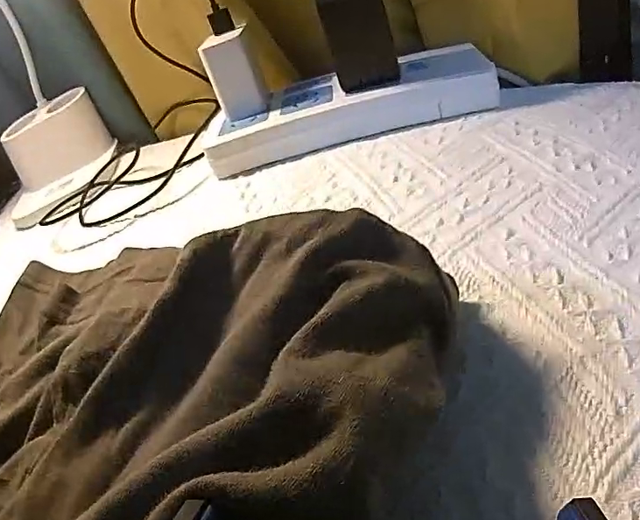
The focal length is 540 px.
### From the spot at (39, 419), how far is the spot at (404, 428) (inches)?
Around 5.3 inches, point to point.

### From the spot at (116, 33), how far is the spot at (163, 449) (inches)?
Around 14.6 inches, point to point.

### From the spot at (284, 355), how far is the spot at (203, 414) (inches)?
Around 1.0 inches, point to point.

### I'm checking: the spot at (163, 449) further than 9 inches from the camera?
No.

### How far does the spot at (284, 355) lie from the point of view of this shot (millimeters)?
Approximately 134 millimeters.

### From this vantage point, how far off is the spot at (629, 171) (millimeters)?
It's roughly 226 millimeters from the lens.

